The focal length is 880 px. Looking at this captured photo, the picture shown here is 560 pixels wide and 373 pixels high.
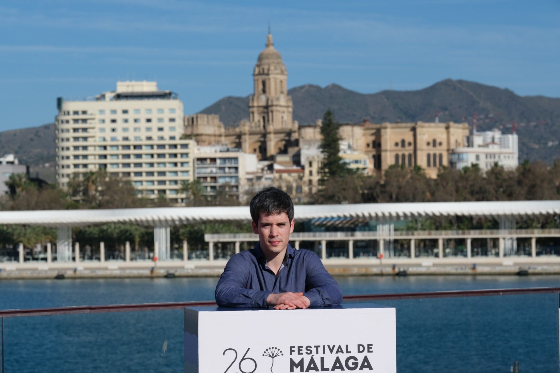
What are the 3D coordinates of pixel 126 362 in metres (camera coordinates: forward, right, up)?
(6.79, -1.19, -1.36)

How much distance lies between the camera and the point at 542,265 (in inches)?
1868

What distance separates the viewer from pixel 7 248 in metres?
60.6

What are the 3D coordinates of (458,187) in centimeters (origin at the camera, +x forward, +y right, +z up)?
(7019, 1426, -4)

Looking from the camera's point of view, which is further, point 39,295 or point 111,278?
point 111,278

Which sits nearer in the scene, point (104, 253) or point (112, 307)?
point (112, 307)

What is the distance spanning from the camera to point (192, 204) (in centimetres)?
7338

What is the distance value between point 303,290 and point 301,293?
30cm

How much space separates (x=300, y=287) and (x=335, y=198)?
2618 inches

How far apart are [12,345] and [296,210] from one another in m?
48.4

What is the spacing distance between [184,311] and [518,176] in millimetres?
66900

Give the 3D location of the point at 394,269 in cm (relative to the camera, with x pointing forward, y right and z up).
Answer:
(4772, 620, -449)

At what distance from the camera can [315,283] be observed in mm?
4234

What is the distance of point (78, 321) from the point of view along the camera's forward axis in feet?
20.1

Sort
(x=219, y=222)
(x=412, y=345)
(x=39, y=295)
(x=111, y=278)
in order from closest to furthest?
(x=412, y=345) → (x=39, y=295) → (x=111, y=278) → (x=219, y=222)

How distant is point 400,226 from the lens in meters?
57.4

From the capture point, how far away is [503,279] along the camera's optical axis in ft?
145

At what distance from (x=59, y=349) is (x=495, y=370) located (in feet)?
12.2

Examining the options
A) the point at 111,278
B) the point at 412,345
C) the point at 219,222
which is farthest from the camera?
the point at 219,222

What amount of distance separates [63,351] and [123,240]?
5115cm

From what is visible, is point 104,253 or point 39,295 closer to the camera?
point 39,295

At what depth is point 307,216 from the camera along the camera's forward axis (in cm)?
5341

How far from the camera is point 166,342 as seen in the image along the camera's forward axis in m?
6.53
